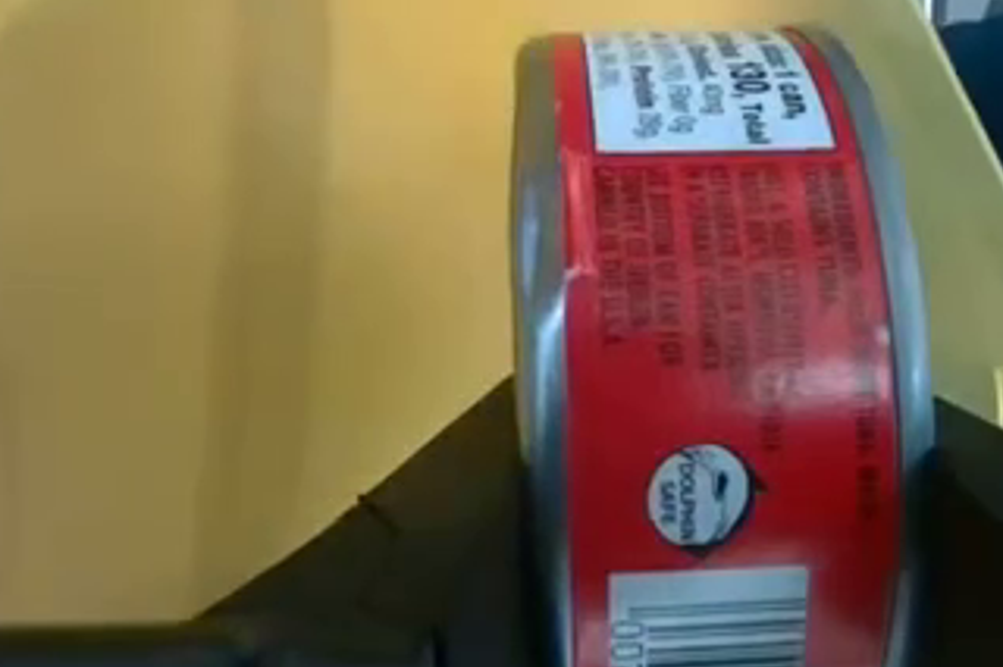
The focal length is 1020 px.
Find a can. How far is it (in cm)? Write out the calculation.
Pixel: (719, 295)
Endpoints: (518, 404), (928, 388)
Span in the image = √((928 − 518)² + (404 − 388)²) = 410 px
Physical span ≈ 3.4 cm
Depth = focal length × physical span / span in the image = 1020 × 3.4 / 410 = 8.5 cm
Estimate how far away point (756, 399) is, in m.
0.081
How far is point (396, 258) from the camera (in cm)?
16.9
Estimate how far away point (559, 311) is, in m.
0.083
